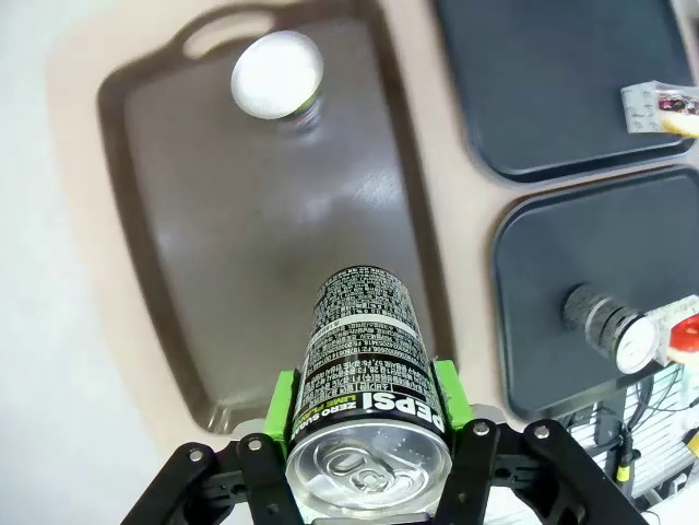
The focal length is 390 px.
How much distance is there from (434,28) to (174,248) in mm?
328

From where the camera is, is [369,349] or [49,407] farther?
[49,407]

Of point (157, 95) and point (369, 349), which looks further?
point (157, 95)

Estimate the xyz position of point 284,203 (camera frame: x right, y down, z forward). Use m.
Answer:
(-0.067, -0.072, 0.353)

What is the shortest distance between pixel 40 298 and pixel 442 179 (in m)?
0.47

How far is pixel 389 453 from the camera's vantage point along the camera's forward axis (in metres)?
0.10

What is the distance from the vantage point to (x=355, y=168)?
1.138ft

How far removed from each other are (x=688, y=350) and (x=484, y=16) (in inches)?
16.76

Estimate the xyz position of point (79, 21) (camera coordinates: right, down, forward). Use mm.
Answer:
(-305, -286, 282)

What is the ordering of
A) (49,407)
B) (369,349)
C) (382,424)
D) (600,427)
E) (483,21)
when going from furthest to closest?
(600,427)
(49,407)
(483,21)
(369,349)
(382,424)

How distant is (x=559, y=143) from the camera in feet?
1.13

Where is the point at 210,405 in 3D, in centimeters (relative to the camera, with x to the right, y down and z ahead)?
(-16.3, 13.5, 40.3)

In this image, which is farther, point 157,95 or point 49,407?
point 49,407

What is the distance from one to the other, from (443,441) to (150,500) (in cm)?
8.0

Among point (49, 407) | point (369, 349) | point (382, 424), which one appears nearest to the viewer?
point (382, 424)

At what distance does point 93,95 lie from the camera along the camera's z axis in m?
0.31

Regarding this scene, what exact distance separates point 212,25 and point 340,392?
35.3 cm

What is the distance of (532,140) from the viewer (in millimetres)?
344

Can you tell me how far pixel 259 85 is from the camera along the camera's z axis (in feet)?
0.71

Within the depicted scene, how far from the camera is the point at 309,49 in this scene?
212mm

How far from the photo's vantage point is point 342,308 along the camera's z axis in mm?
153

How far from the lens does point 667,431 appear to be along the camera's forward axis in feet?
2.20

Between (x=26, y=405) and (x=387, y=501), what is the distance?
590 millimetres
